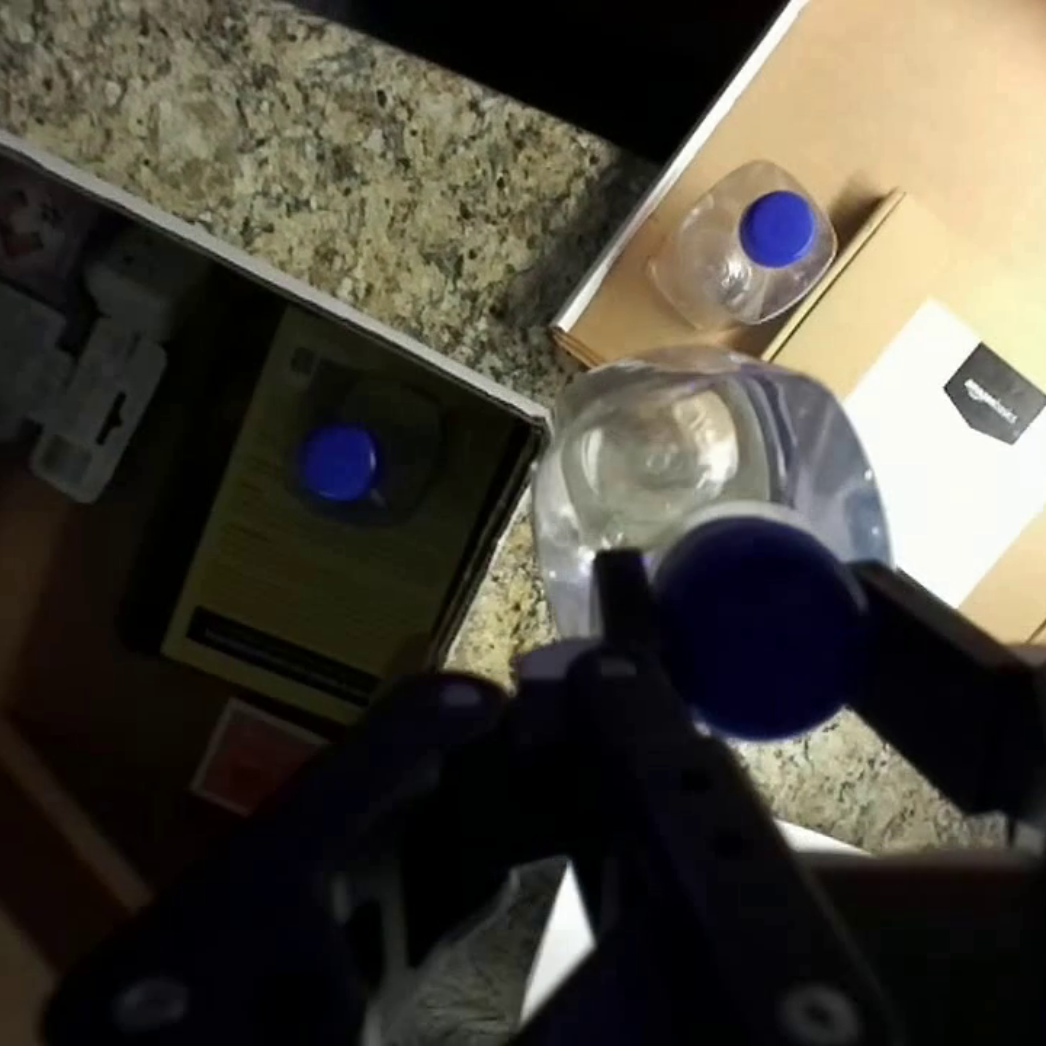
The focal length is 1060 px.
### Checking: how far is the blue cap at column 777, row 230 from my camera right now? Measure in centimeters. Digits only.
43

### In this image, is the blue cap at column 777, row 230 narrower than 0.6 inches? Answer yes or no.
no

